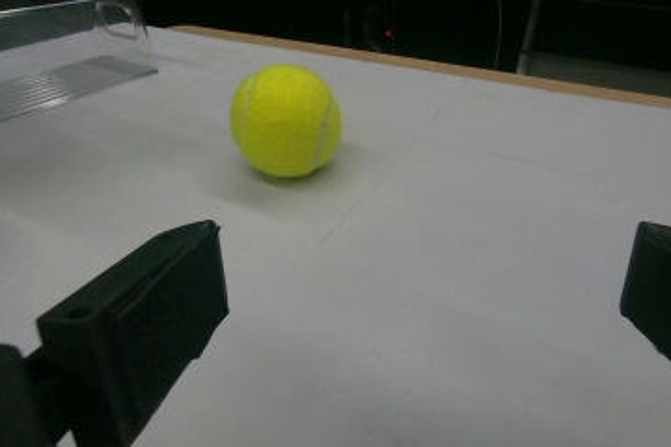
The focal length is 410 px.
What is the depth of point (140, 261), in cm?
6.9
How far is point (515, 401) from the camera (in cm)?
14.6
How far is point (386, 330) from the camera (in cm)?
16.9
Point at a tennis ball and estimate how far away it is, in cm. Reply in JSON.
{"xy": [284, 107], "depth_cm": 21.6}
